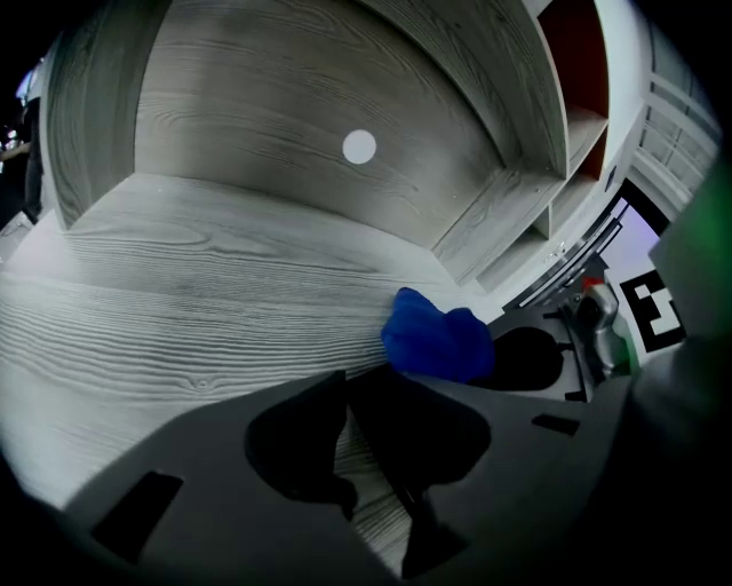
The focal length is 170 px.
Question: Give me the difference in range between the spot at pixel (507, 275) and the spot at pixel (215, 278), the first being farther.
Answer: 378 millimeters

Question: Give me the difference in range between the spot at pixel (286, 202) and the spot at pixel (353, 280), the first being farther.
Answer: 42 millimeters

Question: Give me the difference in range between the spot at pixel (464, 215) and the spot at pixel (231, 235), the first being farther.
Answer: 233 millimeters

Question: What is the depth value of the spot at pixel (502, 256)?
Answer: 488 millimeters

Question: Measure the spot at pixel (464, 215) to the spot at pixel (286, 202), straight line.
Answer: 389 millimeters

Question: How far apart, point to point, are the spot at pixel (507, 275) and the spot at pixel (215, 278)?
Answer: 695 millimeters

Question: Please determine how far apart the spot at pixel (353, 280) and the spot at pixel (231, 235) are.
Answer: 128 millimeters

